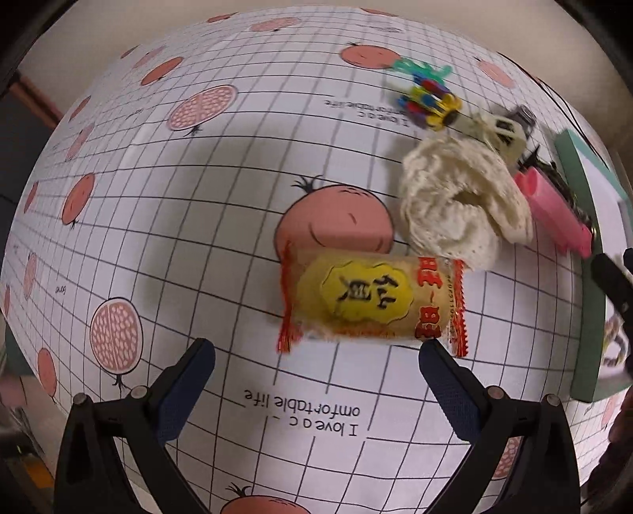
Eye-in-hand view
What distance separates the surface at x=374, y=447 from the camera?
0.114 m
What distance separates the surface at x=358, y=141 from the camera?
0.152 m
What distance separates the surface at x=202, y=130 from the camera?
0.164 m
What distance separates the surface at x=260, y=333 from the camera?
0.131 m
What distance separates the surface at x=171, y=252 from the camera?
0.143 m
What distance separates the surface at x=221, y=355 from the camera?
0.129 m
